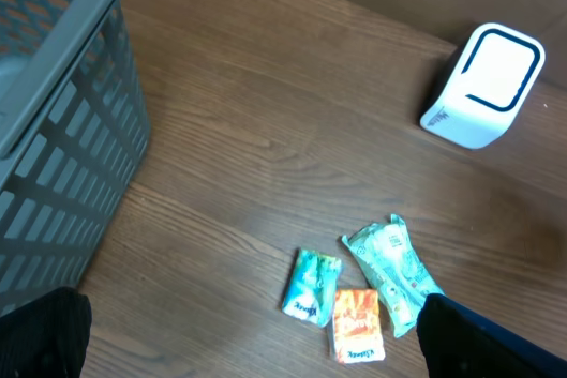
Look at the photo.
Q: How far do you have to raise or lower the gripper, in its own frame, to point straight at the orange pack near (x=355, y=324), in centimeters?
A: down by 23
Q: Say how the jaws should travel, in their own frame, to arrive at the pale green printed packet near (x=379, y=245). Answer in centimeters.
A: right by 15, then down by 17, then forward by 26
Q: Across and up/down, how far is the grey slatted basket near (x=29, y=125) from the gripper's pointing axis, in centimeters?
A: left by 10, then up by 3
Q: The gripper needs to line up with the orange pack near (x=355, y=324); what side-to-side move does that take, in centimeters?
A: right by 11
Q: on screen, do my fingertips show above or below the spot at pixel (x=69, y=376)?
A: above
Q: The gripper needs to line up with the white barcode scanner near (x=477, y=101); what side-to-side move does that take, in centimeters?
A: right by 27
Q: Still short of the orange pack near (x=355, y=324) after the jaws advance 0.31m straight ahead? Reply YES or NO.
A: NO
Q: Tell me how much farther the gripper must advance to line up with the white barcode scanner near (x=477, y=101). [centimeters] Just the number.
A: 34
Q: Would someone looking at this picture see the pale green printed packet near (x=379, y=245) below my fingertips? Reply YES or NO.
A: NO
